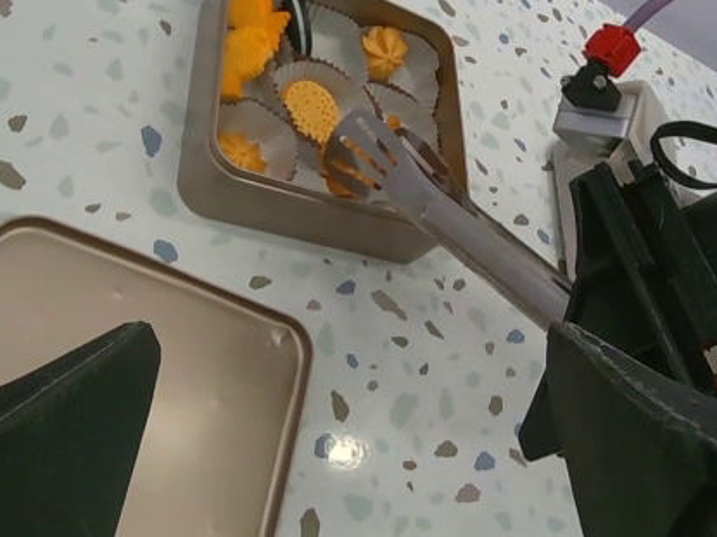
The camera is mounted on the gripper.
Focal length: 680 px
Give a pixel on the flat tan lid, and its distance along the optical axis in cm. Answer: column 206, row 384, 38 cm
